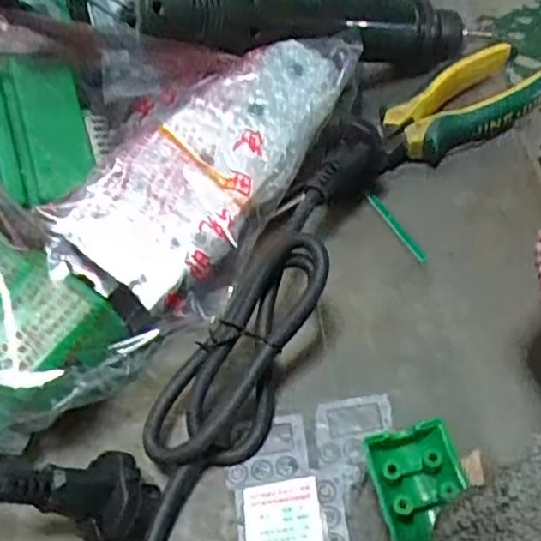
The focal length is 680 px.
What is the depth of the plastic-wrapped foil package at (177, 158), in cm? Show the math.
Edge pixels: (102, 269), (354, 44)
Actual size ≈ 16.6 cm
Size in pixels = √((354 − 102)² + (269 − 44)²) = 338 px
Depth = focal length × actual size ÷ size in pixels = 680 × 16.6 ÷ 338 = 33.4 cm
